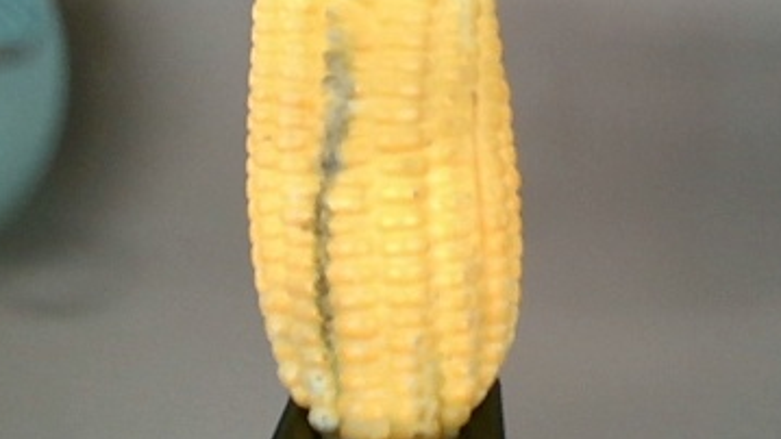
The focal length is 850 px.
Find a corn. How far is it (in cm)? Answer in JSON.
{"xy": [381, 148], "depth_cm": 12.9}
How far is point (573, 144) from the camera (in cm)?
47.0
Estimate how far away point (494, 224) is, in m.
0.137
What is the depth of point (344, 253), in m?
0.129
